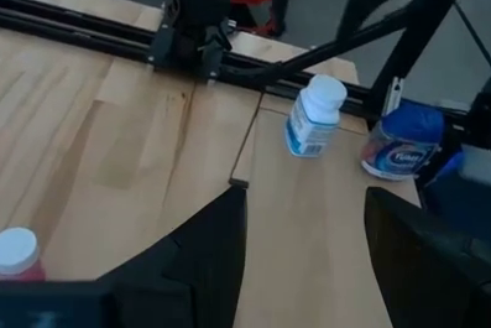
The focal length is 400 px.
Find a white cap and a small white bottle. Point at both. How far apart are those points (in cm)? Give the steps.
White cap: pixel (12, 245), depth ~ 36.5 cm
Small white bottle: pixel (312, 123), depth ~ 41.5 cm
Offset in the image plane ~ 30.2 cm
Depth offset = 41.5 - 36.5 = 5.0 cm
Straight-line distance = sqrt(offset in the image plane**2 + depth offset**2) = sqrt(30.2**2 + 5.0**2) = 30.6 cm
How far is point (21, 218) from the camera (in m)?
0.461
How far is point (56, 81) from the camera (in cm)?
62.5
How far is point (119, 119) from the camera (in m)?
0.608
